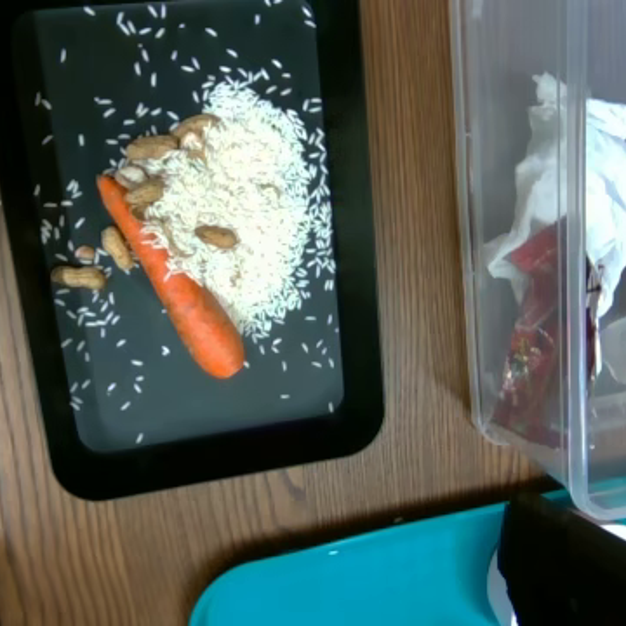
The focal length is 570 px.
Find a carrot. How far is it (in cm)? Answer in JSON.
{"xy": [207, 332], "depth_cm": 31.2}
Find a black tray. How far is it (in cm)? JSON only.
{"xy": [204, 428], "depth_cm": 34.6}
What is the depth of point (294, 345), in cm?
34.5
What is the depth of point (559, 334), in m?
0.287
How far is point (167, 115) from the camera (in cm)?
30.5
